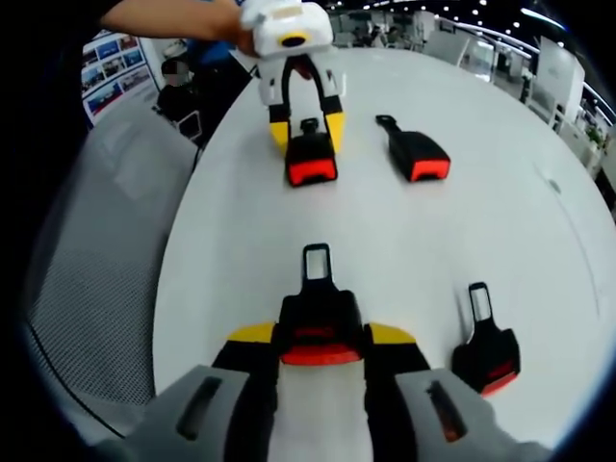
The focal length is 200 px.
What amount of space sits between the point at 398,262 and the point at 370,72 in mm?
613

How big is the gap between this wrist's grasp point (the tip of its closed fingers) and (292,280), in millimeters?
43

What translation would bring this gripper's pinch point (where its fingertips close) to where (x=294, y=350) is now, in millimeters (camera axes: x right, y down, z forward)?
(-16, 3, -26)

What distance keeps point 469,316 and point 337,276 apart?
0.358 ft

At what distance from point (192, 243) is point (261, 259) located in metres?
0.090

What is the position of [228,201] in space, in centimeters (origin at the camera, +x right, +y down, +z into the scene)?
(-9.7, -3.8, 21.1)

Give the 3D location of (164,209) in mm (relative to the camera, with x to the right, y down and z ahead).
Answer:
(-212, -36, 226)

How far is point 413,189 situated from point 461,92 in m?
0.511

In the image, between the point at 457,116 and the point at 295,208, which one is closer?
the point at 295,208

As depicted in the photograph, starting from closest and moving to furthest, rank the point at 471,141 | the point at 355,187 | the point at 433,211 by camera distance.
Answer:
the point at 433,211
the point at 355,187
the point at 471,141

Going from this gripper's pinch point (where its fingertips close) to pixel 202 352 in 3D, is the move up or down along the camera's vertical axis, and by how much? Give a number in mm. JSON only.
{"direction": "down", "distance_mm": 33}

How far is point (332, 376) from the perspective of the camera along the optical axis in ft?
0.355

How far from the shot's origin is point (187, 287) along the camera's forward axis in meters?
0.160

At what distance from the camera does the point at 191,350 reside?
0.126 metres

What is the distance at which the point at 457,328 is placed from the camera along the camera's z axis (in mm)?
108

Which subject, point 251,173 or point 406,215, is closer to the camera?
point 406,215

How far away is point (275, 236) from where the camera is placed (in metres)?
0.175

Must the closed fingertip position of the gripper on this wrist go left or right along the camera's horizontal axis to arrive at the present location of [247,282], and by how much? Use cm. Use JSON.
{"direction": "left", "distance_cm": 5.9}

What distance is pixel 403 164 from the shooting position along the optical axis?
183mm

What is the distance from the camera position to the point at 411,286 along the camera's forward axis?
0.133 meters

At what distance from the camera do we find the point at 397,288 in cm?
13.4

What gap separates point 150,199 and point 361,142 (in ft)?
0.951

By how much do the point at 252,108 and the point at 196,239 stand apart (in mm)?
348

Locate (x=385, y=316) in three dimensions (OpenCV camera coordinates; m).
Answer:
(0.048, 0.055, 0.125)

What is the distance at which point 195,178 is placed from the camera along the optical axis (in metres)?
0.256

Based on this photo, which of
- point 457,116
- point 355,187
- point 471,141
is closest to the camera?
point 355,187

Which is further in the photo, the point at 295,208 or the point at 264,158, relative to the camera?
the point at 264,158
